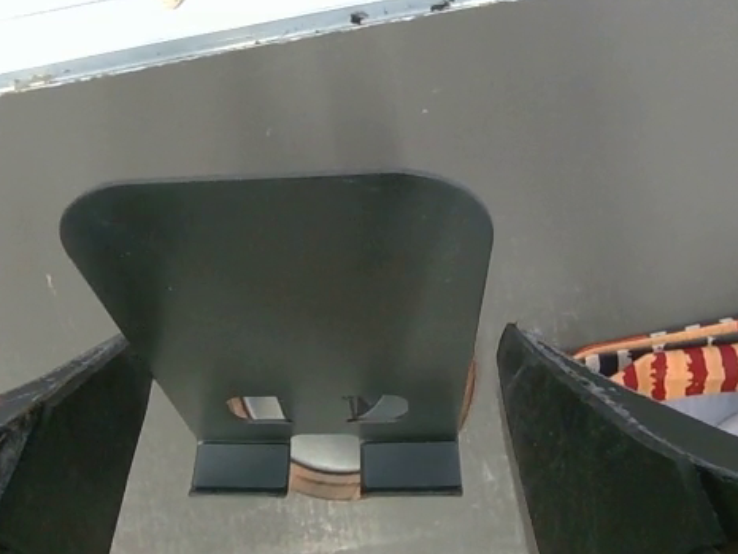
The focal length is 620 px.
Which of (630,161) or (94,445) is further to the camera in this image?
(630,161)

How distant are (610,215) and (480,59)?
0.072 metres

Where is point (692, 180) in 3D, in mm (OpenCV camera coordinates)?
(114, -34, 223)

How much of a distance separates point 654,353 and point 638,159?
6.8 centimetres

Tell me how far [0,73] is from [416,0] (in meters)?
0.159

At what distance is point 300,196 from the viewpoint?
0.087 m

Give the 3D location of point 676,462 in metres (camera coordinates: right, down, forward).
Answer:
(0.037, 0.022, 0.077)

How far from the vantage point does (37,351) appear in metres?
0.227

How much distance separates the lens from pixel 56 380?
4.13 inches

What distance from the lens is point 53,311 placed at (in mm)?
226

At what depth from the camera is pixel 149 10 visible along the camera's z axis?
0.225 m

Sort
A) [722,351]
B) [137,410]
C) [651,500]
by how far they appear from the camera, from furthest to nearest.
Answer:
[722,351], [137,410], [651,500]

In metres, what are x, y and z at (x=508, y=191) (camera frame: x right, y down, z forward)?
(0.050, -0.031, 0.224)

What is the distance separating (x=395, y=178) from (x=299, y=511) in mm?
174

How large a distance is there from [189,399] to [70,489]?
3.9cm

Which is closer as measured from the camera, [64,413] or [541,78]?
[64,413]

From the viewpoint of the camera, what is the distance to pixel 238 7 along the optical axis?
0.738ft

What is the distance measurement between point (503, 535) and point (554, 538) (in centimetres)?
12.0

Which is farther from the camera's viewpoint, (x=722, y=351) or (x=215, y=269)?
(x=722, y=351)

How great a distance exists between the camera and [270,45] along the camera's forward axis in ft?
0.734

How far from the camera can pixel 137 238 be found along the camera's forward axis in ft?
0.302

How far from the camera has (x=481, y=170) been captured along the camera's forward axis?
8.81 inches

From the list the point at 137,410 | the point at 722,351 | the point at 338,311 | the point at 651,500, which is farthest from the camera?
the point at 722,351
